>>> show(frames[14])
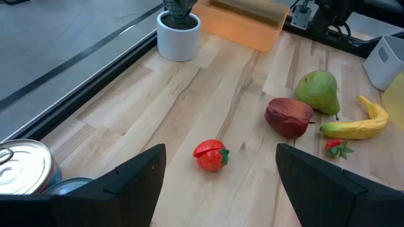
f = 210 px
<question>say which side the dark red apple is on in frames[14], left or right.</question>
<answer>right</answer>
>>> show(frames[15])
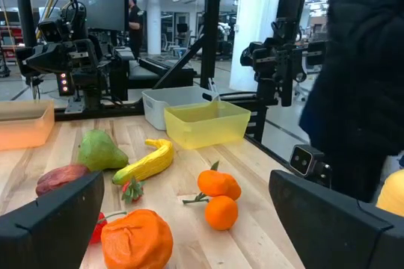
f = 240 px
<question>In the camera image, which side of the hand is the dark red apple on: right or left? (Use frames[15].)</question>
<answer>left</answer>
